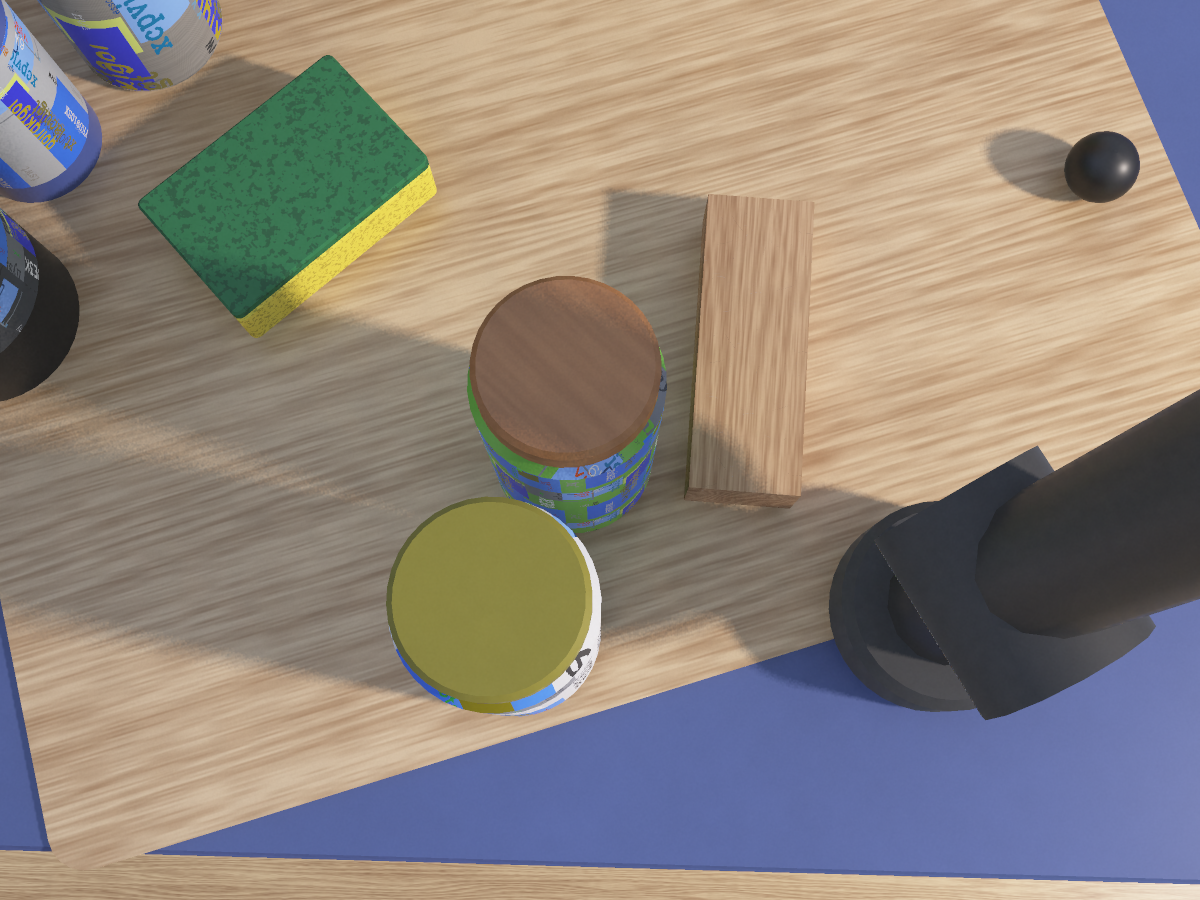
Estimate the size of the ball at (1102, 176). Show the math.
Actual size ≈ 2.9 cm
Edges: (1102, 131), (1102, 202)
Apparent size = 202 - 131 = 71 px
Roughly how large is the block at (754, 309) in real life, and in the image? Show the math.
Actual size ≈ 12.8 cm
Edges: (741, 504), (762, 198)
Apparent size = sqrt((762 - 741)^2 + (504 - 198)^2) = 307 px
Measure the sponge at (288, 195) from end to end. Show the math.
Actual size ≈ 10.3 cm
Edges: (195, 272), (387, 115)
Apparent size = sqrt((387 - 195)^2 + (272 - 115)^2) = 248 px
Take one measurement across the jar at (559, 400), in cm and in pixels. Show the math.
Actual size ≈ 6.4 cm
Edges: (467, 382), (660, 421)
Apparent size = sqrt((660 - 467)^2 + (421 - 382)^2) = 197 px
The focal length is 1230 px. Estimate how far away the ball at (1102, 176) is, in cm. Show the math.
Distance = focal length * actual size / apparent size = 1230 * 2.9 / 71 = 50.2 cm
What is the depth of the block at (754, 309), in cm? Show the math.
Distance = focal length * actual size / apparent size = 1230 * 12.8 / 307 = 51.3 cm
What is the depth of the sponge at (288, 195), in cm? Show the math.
Distance = focal length * actual size / apparent size = 1230 * 10.3 / 248 = 51.1 cm
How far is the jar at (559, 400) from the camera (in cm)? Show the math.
Distance = focal length * actual size / apparent size = 1230 * 6.4 / 197 = 40.0 cm
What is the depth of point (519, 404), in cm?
38.2
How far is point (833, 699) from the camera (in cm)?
50.0
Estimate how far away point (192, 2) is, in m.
0.523
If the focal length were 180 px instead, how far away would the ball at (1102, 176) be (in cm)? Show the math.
Distance = focal length * actual size / apparent size = 180 * 2.9 / 71 = 7.4 cm
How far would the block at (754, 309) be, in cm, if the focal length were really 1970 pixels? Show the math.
Distance = focal length * actual size / apparent size = 1970 * 12.8 / 307 = 82.1 cm
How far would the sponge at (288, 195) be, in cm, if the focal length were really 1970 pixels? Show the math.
Distance = focal length * actual size / apparent size = 1970 * 10.3 / 248 = 81.8 cm
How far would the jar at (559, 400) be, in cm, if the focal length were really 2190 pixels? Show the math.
Distance = focal length * actual size / apparent size = 2190 * 6.4 / 197 = 71.1 cm
